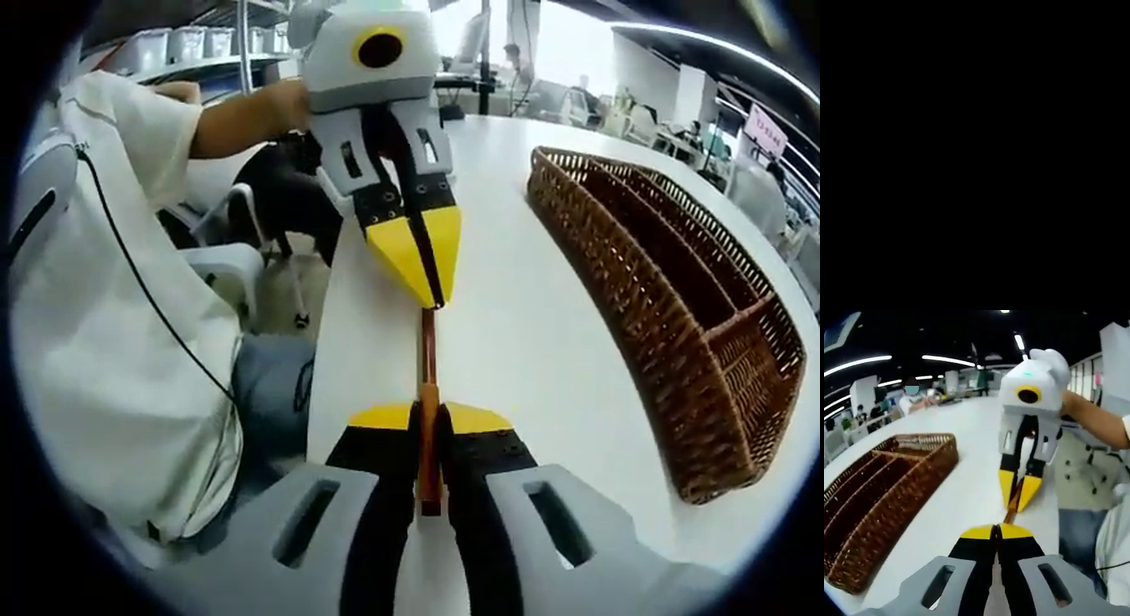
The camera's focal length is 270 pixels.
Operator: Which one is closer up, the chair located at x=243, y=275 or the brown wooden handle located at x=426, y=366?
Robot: The brown wooden handle.
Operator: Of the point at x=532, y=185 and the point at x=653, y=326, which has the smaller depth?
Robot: The point at x=653, y=326.
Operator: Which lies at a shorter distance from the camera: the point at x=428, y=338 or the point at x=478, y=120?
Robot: The point at x=428, y=338.
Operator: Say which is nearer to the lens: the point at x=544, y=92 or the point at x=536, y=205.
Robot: The point at x=536, y=205.
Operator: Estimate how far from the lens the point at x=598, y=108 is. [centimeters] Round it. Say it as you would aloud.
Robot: Two hundred seventy-eight centimetres.
